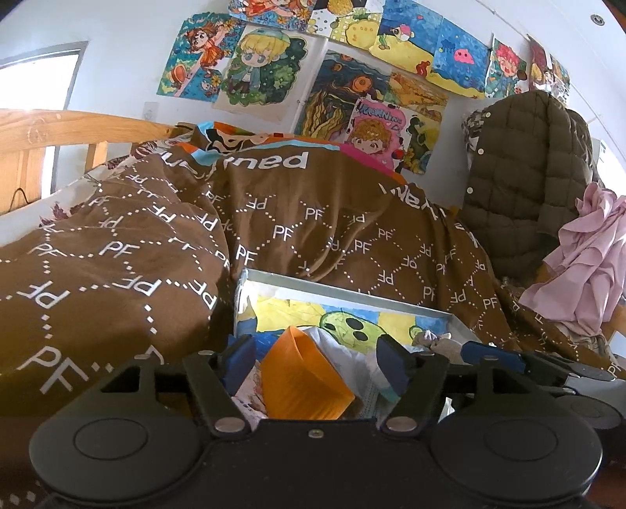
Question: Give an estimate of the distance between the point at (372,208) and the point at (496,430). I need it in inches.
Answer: 21.4 inches

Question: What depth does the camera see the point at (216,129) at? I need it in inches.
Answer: 31.0 inches

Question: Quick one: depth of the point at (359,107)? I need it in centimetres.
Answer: 94.1 centimetres

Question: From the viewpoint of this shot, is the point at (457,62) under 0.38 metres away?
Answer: No

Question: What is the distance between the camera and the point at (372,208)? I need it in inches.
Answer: 22.3 inches

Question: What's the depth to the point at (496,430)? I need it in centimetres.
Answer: 5.0 centimetres

